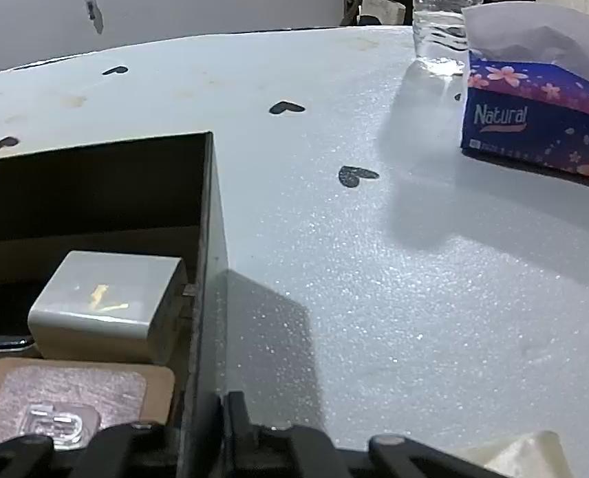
Query: distance camera the point at (374, 224)
Use cm. Just the number.
Result: 26.2
Query: What is the direct line distance between the point at (166, 127) and the point at (374, 224), in cm? Just the number.
Result: 18.7
Query: Estimate the distance between the camera and the point at (163, 62). Use cm. Just the number.
Result: 50.5
